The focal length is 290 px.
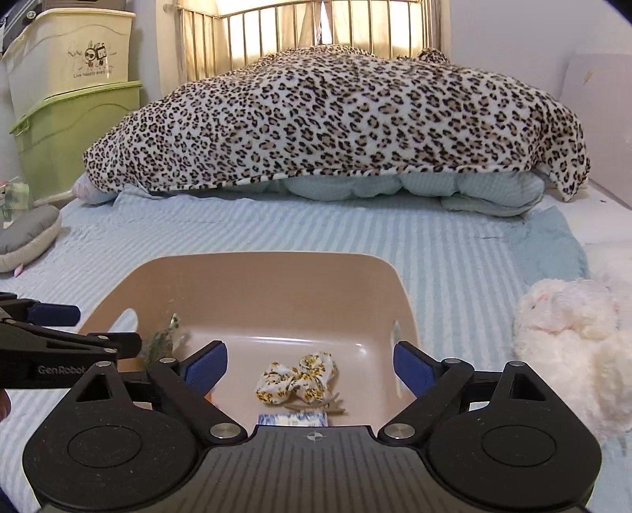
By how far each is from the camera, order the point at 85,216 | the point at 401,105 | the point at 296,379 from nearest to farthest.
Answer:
the point at 296,379
the point at 401,105
the point at 85,216

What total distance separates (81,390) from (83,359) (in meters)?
0.054

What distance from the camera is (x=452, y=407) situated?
2.72 inches

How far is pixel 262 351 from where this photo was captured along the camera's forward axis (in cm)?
33.7

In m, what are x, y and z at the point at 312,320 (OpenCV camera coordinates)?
(-0.004, 0.050, 0.337)

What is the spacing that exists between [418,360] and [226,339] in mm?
289

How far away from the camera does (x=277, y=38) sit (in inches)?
56.51

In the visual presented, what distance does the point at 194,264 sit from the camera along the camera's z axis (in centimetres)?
31.6

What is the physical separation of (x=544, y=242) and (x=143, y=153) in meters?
1.066

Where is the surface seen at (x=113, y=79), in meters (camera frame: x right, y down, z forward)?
(-0.966, -0.946, 0.917)

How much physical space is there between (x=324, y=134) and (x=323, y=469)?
0.649 meters

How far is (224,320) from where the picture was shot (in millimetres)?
351

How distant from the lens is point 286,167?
0.662 m

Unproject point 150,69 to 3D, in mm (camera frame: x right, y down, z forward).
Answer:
(-878, -1105, 1089)

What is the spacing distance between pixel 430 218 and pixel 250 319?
1.468 ft

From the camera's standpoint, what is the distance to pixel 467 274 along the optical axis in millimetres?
438

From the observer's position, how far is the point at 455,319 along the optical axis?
0.358 metres

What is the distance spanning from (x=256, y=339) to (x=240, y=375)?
5.6 centimetres

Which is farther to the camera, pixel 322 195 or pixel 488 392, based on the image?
pixel 322 195

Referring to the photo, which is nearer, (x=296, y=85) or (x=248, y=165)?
(x=296, y=85)

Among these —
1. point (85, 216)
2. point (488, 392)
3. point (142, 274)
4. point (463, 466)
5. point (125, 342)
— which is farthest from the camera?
point (85, 216)

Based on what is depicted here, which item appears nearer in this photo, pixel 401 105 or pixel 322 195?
pixel 401 105

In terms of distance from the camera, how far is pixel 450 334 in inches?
13.21
